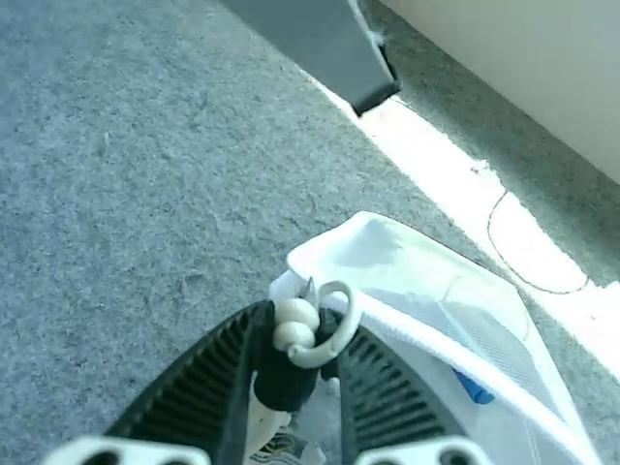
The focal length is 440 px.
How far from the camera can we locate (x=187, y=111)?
0.356 meters

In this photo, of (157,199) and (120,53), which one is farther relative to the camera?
(120,53)

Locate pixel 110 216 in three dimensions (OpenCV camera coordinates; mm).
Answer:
(-137, -11, 286)

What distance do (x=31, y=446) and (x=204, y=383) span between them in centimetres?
17.8

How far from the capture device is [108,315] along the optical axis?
0.822 ft

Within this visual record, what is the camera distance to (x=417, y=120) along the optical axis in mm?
424

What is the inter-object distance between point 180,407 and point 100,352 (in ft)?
0.600

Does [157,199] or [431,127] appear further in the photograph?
[431,127]

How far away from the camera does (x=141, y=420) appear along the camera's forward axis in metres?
0.080

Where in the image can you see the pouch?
(436, 292)

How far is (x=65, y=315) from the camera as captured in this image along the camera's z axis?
24.5cm

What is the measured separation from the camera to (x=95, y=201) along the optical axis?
0.951 feet

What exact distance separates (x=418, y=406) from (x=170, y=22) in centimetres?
43.6

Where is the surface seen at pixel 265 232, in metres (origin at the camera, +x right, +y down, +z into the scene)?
(-0.039, -0.001, 0.308)

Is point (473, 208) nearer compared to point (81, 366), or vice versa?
point (81, 366)

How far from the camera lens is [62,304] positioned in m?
0.247

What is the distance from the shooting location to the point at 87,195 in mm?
291
